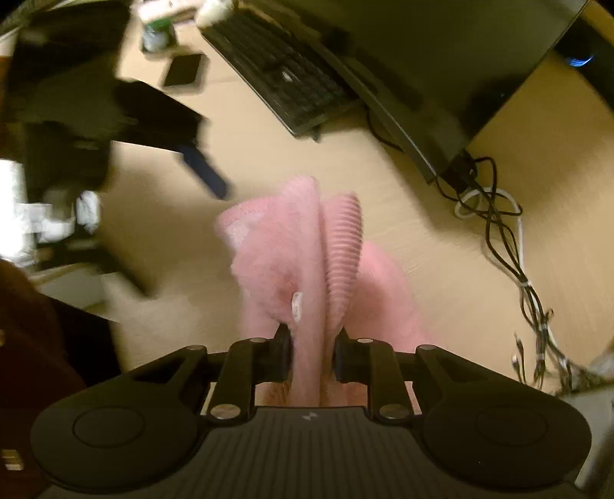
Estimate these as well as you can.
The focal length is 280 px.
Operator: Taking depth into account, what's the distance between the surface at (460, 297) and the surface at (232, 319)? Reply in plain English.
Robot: 12.4 inches or so.
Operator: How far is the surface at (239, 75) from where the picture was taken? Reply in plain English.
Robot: Close to 18.5 inches.
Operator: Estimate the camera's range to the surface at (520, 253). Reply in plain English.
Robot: Approximately 16.2 inches.
